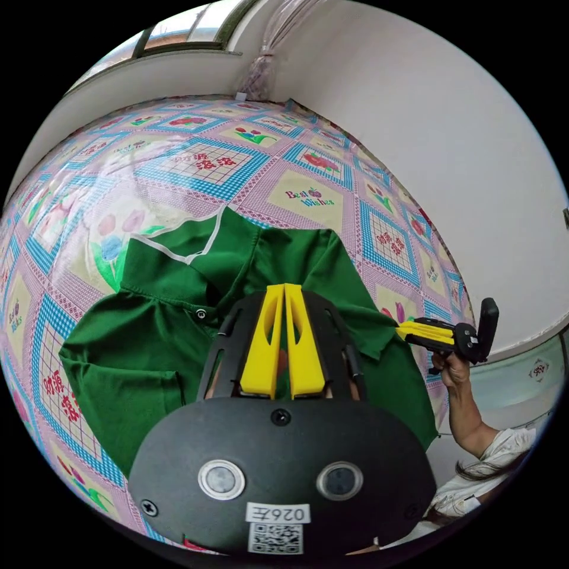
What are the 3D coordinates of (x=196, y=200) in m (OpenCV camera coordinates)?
(-0.150, -0.148, 0.232)

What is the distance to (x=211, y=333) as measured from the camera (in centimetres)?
17.0

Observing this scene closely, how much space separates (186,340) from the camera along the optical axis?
6.05 inches

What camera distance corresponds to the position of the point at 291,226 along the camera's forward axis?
0.920 ft

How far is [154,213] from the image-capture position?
19.8 cm

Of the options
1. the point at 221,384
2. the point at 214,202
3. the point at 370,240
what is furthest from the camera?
the point at 370,240

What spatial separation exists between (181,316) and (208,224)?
138 millimetres

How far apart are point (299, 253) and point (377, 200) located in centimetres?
45.3

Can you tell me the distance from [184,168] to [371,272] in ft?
1.447

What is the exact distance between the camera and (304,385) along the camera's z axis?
0.063 metres

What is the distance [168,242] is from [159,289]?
0.239ft

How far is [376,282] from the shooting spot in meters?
0.309

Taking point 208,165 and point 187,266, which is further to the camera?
point 208,165

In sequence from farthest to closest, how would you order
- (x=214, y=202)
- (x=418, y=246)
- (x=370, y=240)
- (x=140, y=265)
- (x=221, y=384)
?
1. (x=418, y=246)
2. (x=370, y=240)
3. (x=214, y=202)
4. (x=140, y=265)
5. (x=221, y=384)

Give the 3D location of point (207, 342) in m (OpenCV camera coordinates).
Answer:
(-0.085, 0.057, 0.164)

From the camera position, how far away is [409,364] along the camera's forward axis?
264 millimetres

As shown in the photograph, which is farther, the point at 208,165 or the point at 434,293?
the point at 434,293

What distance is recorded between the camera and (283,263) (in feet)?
0.797

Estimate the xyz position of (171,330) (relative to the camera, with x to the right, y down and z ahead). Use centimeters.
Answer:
(-12.1, 4.3, 14.9)

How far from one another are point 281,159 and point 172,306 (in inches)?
17.28

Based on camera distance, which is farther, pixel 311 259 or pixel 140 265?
pixel 311 259

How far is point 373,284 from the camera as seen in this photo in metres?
0.304
